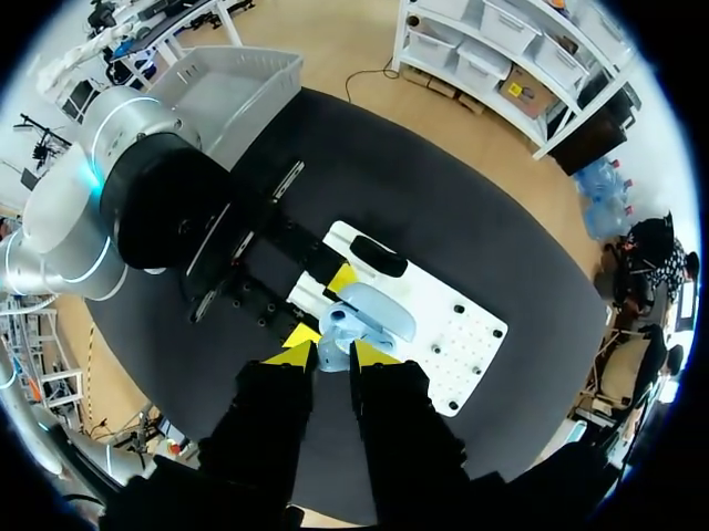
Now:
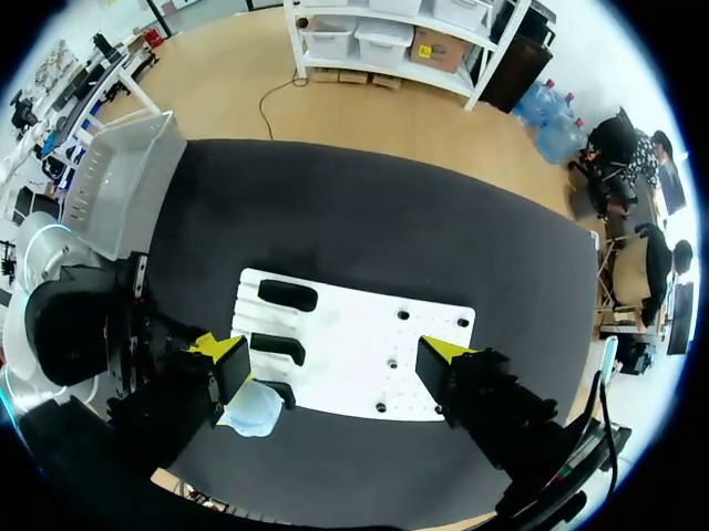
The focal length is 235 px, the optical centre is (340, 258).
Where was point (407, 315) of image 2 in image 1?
[462, 310]
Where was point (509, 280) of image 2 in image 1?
[538, 314]
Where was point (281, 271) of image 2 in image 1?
[371, 235]
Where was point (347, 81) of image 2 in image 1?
[435, 89]
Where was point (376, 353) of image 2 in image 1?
[426, 333]
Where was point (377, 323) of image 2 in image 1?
[436, 307]
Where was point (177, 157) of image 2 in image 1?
[289, 97]
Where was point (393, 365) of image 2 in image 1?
[437, 350]
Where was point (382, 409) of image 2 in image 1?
hidden
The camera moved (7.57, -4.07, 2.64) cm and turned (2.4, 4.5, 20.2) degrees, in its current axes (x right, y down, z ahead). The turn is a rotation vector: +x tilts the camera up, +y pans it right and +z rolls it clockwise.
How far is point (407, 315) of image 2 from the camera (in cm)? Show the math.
In image 1: (462, 310)
Lens distortion: too large to triangulate
Estimated depth ≈ 25.2 cm
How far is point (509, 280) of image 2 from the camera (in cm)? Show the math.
In image 1: (538, 314)
Lens distortion: too large to triangulate
Estimated depth ≈ 26.9 cm
